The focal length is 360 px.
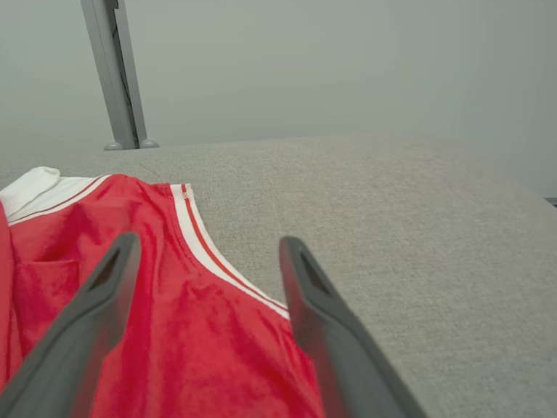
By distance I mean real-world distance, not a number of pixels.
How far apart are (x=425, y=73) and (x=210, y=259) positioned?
0.601 metres

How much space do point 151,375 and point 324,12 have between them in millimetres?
594

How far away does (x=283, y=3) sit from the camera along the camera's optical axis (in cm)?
56.8

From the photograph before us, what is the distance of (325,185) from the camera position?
1.051 ft

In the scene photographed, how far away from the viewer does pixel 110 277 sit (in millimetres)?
81

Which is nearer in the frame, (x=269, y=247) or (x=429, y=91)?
(x=269, y=247)

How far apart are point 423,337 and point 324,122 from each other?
54.5cm

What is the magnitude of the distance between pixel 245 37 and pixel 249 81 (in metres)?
0.071

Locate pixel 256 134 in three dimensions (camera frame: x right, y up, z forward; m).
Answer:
(-0.043, 0.141, 0.686)

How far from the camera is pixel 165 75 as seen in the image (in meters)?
0.593

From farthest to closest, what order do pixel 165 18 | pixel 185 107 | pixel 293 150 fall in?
pixel 185 107, pixel 165 18, pixel 293 150

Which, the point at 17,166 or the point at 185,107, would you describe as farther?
the point at 185,107

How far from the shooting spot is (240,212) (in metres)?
0.278

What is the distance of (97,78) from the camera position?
22.49 inches

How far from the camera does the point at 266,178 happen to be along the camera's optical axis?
32.7cm

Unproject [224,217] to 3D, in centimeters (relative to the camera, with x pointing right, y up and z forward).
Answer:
(-4.1, -0.7, 27.1)

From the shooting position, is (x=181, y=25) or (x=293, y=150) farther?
(x=181, y=25)

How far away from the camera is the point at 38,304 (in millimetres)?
171

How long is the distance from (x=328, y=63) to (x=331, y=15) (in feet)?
0.238

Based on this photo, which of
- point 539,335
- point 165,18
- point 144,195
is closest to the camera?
point 539,335

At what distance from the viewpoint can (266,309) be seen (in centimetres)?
18.3

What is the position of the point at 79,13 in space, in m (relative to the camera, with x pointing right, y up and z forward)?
(-0.306, 0.306, 0.514)

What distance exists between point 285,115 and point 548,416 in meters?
0.578
